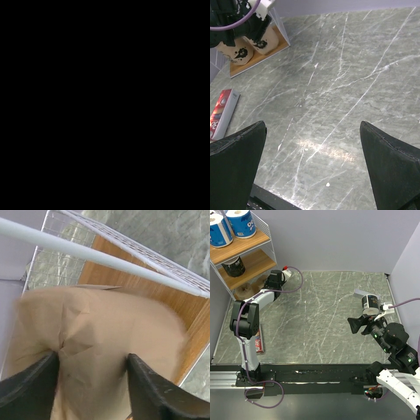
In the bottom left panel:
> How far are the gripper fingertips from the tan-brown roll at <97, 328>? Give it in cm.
2.5 centimeters
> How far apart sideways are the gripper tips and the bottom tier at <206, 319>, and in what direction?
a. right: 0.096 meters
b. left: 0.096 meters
a
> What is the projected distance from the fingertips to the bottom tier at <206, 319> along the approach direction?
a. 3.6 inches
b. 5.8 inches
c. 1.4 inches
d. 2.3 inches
d
